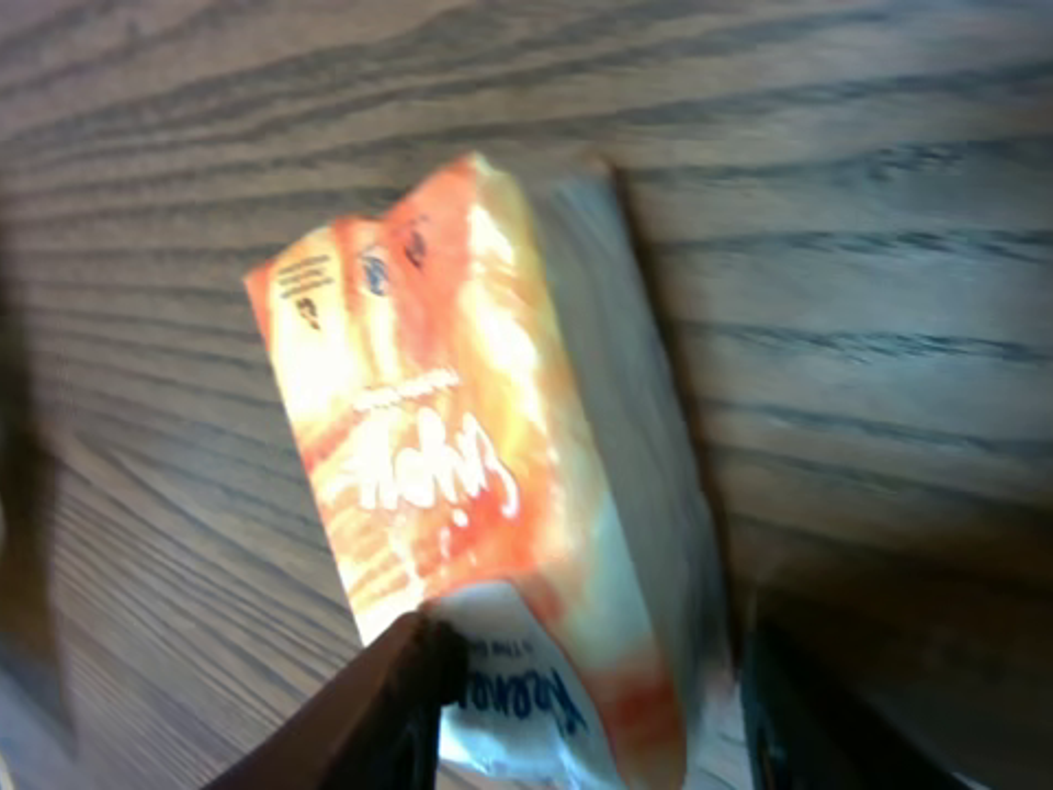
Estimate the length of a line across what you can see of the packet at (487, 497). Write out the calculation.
Actual span ≈ 5.0 cm
Opposite edges: (332, 546), (686, 435)
Span in pixels = √((686 − 332)² + (546 − 435)²) = 371 px
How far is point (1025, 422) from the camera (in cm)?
7.4
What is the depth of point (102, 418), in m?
0.187
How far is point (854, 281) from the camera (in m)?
0.080
